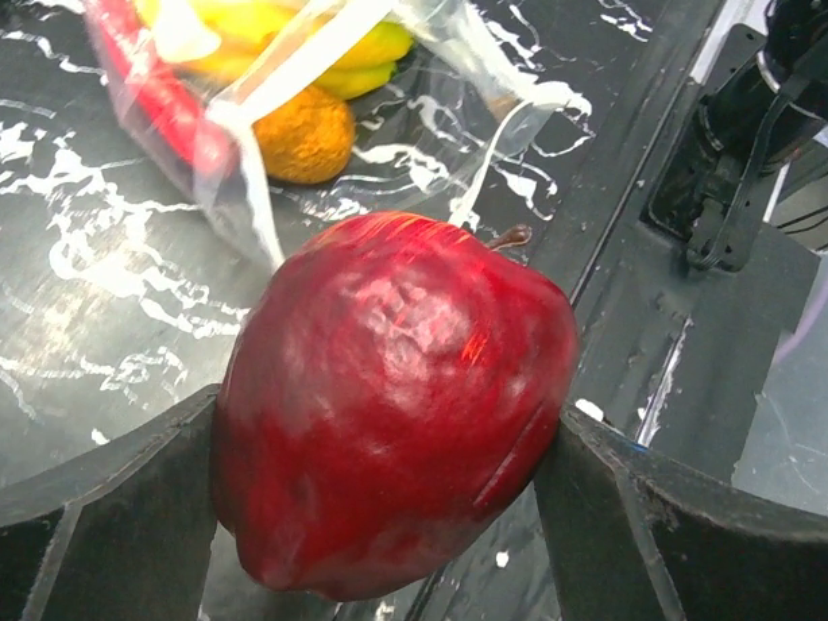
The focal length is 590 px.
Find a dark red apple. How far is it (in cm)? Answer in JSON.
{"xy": [394, 392], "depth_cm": 10.2}
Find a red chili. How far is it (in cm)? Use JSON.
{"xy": [144, 95], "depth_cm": 29.2}
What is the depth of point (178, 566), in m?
0.11
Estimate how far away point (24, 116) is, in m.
0.32
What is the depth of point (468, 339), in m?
0.10
